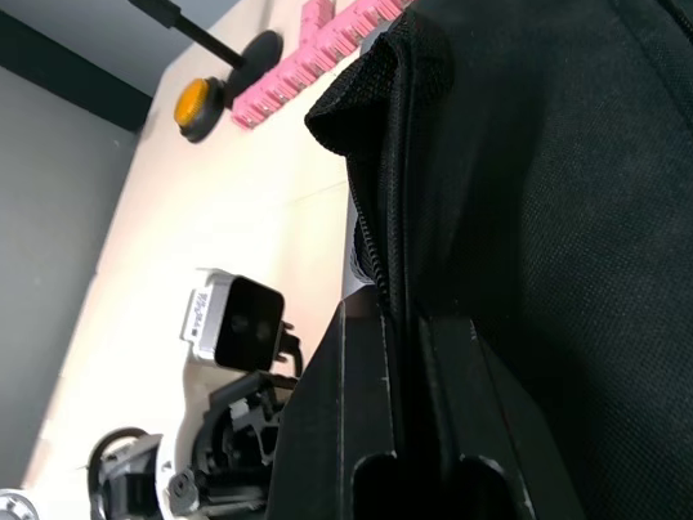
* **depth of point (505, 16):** 0.16 m.
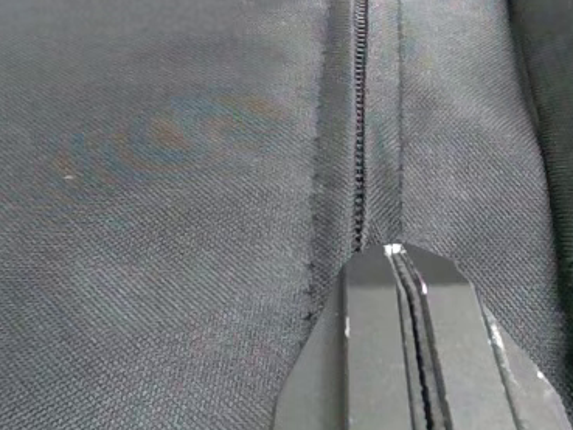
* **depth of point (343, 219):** 0.12 m.
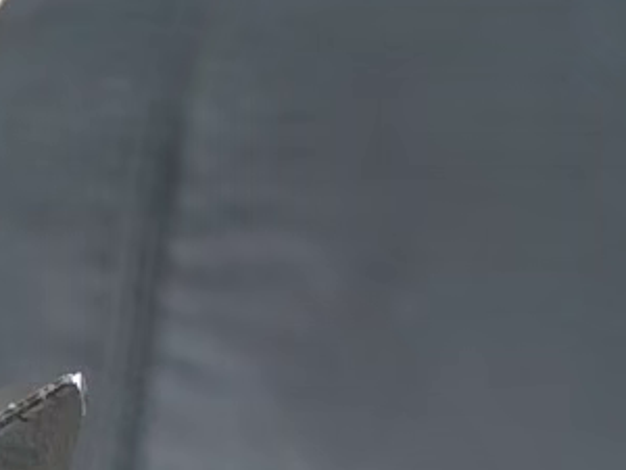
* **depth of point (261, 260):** 0.26 m.
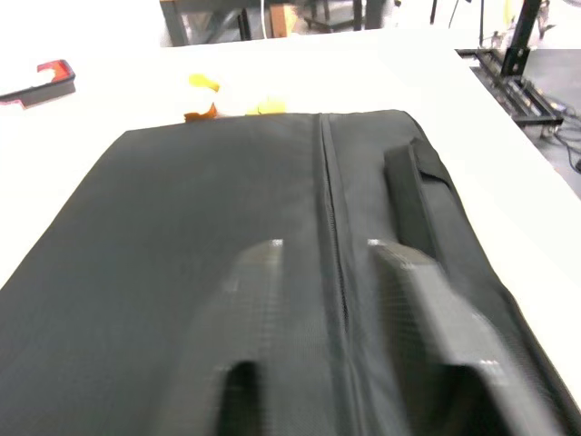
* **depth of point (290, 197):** 0.27 m.
